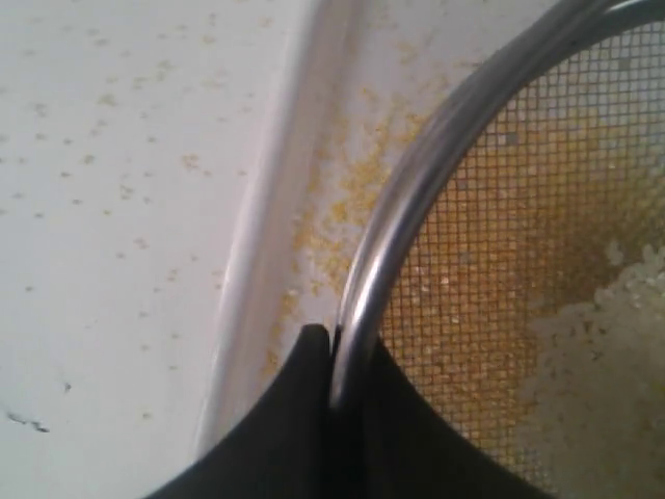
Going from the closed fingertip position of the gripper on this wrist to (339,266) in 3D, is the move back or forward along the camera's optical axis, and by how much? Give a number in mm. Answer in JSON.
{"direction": "forward", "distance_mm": 56}

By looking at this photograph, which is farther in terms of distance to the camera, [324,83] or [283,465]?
[324,83]

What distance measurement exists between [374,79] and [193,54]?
5.9cm

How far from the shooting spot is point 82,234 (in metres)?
0.163

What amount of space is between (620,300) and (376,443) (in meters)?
0.134

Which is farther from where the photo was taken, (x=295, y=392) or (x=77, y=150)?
(x=77, y=150)

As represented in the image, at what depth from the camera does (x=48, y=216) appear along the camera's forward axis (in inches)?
6.34

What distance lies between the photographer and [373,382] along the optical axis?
90mm

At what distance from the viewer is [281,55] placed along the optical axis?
0.549 ft

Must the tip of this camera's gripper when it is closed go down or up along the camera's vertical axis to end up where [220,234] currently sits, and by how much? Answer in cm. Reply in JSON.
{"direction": "up", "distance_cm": 2.9}

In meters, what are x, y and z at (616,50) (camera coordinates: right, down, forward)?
(0.088, -0.054, 0.159)

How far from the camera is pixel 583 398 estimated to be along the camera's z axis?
172mm

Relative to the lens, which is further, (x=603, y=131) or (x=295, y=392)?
(x=603, y=131)

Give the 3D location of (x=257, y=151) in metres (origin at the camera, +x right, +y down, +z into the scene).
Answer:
(-0.024, -0.025, 0.169)

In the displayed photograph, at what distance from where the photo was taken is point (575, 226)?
6.63 inches

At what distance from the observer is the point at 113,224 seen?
0.164 metres

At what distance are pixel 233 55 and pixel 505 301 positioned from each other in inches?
4.71

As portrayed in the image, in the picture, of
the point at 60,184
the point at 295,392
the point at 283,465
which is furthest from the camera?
the point at 60,184

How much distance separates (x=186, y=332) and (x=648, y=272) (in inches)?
6.08

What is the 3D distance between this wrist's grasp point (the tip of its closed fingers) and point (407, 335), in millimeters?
52

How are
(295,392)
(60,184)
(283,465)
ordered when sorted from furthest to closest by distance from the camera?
(60,184) > (295,392) > (283,465)

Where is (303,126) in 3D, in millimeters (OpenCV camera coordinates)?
(-9, -33, 170)

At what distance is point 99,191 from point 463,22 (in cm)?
13.3

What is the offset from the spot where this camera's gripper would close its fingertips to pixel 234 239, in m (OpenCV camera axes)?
(-0.034, -0.028, 0.050)

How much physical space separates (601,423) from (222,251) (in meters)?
0.140

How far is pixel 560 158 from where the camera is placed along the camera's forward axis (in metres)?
0.166

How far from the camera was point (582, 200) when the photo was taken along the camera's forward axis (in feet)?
0.550
